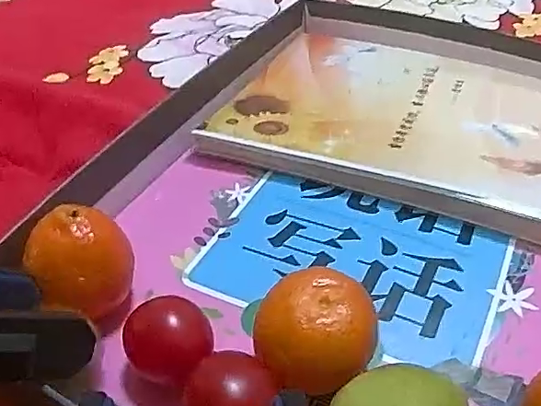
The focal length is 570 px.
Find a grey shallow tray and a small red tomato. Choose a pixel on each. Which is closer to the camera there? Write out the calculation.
Grey shallow tray: at (160, 138), depth ~ 26.4 cm
Small red tomato: at (166, 333), depth ~ 17.0 cm
Compare the depths: 17.0 < 26.4
Closer to the camera: small red tomato
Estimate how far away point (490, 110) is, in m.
0.259
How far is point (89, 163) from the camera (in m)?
0.231
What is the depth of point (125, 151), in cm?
24.7
